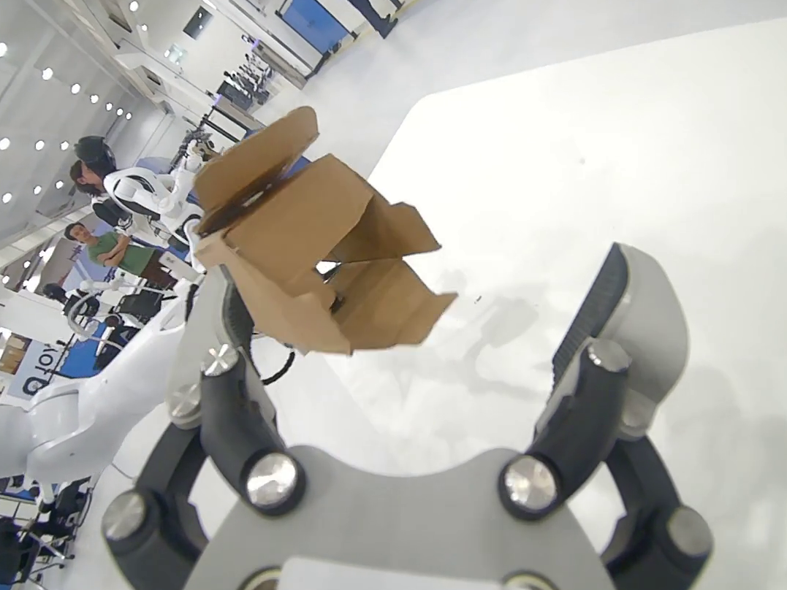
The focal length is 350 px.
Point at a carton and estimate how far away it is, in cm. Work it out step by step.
Position in the image: (271, 225)
Edge pixels: (234, 147), (399, 344)
Span in the image = sqrt((399 - 234)^2 + (344 - 147)^2) = 257 px
Actual span: about 13.4 cm
Depth = focal length * actual span / span in the image = 350 * 13.4 / 257 = 18.2 cm
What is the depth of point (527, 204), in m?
0.45
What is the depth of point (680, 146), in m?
0.34
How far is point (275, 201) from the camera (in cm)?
17.9
